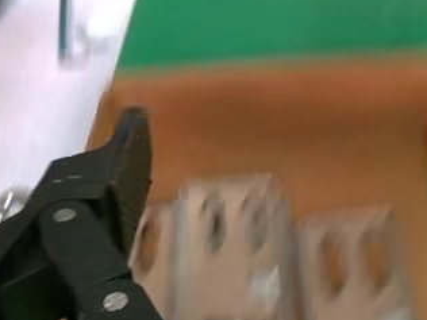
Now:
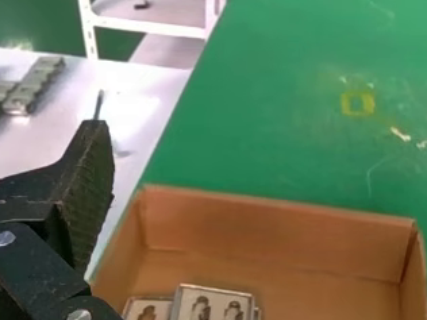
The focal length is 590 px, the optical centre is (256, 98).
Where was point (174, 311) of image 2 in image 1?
[182, 217]
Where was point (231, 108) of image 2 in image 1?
out of view
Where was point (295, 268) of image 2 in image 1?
[318, 135]
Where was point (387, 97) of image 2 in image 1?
out of view
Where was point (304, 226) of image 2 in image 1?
[320, 84]
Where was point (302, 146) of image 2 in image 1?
out of view
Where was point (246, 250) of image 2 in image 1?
[256, 126]
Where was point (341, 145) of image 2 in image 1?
out of view
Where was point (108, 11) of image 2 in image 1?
out of view
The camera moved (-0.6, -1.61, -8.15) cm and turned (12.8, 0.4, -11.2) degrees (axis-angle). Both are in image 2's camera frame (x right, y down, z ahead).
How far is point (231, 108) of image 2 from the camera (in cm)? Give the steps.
In image 1: out of view, so can't triangulate
Depth by eye ≈ 53.3 cm
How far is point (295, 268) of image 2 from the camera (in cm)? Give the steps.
In image 1: (318, 135)
Lens distortion: small
Without the rotation = (318, 135) rotated by (-12.8, -0.4, 11.2) degrees = (294, 282)
Shift in y = 282 - 268 = 14 px
Pixels from centre = 282 - 98 = 184 px
Depth = (focal length * move down - pixels from centre * move ahead) / shift = (590 * (-1.61) - 184 * (-8.15)) / 14 = (-949.9 - (-1499.6)) / 14 = 549.7 / 14 = 39.3 cm
